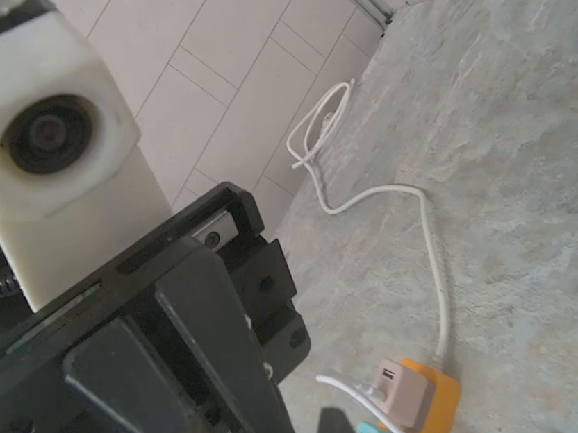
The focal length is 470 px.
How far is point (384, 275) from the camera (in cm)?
56.5
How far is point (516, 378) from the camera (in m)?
0.386
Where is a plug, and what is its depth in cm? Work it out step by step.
Location: (406, 391)
Edges: (373, 382), (429, 410)
Size in the image = sqrt((429 - 373)^2 + (410 - 382)^2) = 63 px
Physical size ≈ 5.1 cm
Distance from the camera = focal length * physical size / size in the image = 470 * 5.1 / 63 = 38.0 cm
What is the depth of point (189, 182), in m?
0.859
